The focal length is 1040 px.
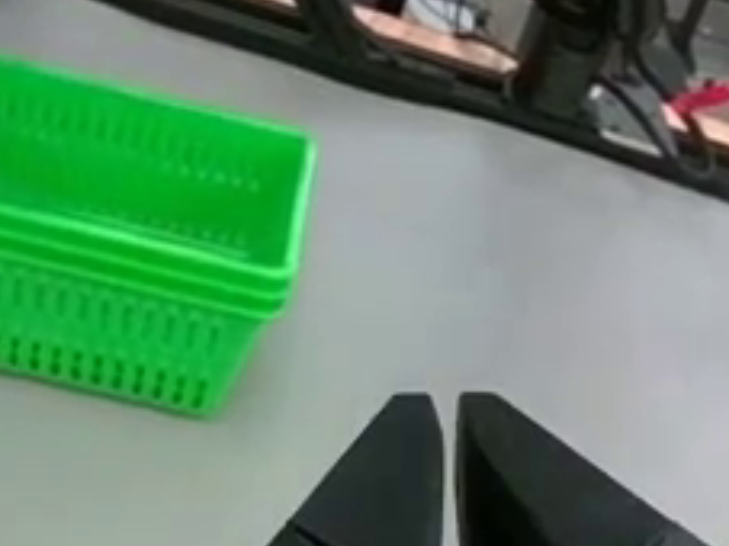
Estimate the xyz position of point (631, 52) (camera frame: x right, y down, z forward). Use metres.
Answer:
(0.164, -0.136, 0.646)

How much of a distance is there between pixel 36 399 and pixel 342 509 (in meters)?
0.291

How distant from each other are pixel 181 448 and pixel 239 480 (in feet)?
0.075

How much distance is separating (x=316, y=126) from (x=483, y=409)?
1.674 feet

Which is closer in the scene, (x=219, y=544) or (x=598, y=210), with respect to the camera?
(x=219, y=544)

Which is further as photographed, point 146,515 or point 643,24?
point 643,24

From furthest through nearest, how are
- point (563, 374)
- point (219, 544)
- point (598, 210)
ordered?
1. point (598, 210)
2. point (563, 374)
3. point (219, 544)

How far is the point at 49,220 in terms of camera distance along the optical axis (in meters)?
0.314

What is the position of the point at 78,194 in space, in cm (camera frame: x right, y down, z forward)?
(-11.4, -3.2, 42.0)

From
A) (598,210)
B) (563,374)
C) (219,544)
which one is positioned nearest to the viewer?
(219,544)

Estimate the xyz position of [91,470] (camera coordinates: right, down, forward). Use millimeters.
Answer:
(-85, 61, 327)

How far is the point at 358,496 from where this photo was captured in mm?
80

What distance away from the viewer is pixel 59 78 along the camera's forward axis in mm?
401

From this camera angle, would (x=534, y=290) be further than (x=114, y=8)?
No

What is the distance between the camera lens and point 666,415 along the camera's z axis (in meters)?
0.436

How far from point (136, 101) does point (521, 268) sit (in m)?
0.208

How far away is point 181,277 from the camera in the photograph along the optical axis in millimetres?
318

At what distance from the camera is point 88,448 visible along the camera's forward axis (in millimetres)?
335

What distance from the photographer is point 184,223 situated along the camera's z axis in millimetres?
423

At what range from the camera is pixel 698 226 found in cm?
61.3

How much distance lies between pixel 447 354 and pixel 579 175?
0.243m

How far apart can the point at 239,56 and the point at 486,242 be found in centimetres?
22.9

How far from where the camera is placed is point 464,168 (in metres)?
0.602
